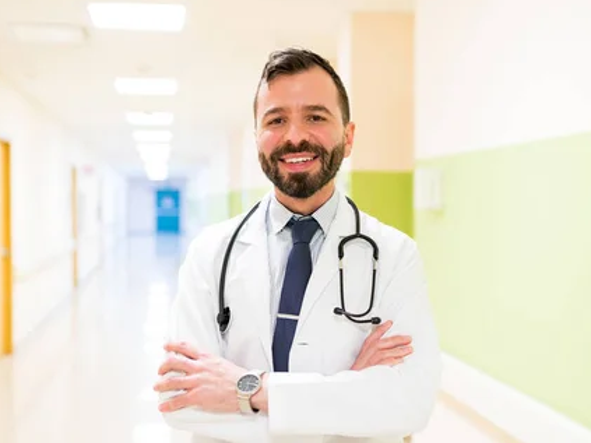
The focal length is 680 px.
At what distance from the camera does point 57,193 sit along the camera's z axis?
10.1m

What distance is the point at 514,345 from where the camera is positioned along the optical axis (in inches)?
95.4

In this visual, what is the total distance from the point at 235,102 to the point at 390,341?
6958mm

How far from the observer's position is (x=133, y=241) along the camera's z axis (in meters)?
28.0

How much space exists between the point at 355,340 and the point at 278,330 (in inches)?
6.6

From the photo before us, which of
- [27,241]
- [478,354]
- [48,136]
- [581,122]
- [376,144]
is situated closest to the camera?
[581,122]

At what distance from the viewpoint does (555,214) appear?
2174 mm

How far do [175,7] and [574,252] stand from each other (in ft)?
10.7

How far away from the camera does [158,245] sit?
80.1ft

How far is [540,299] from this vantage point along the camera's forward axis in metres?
2.26

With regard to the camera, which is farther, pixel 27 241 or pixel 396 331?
pixel 27 241

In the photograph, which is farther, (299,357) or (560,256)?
(560,256)

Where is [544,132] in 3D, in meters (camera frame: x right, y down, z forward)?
(0.82, -0.29, 2.26)

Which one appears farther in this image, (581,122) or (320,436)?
(581,122)

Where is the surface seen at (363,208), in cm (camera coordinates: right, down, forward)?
(46, -8, 455)

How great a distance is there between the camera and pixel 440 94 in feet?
10.4

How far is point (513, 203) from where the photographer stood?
2444mm

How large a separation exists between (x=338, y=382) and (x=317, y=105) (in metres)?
0.57

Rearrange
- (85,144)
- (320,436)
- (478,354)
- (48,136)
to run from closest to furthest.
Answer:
(320,436), (478,354), (48,136), (85,144)

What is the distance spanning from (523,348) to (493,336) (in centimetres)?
23

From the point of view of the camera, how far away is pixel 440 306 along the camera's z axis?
10.3 ft

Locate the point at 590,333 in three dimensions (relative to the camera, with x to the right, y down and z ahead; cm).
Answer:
(86, 33, 199)

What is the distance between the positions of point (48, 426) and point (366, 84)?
10.2 feet
